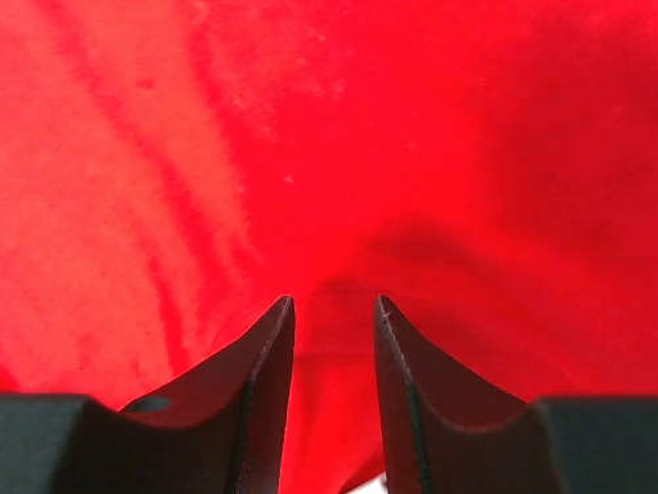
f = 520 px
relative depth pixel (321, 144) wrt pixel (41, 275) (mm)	-70
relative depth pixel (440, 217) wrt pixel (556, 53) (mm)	25
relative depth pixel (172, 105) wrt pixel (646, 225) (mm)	44
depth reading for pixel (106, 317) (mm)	224
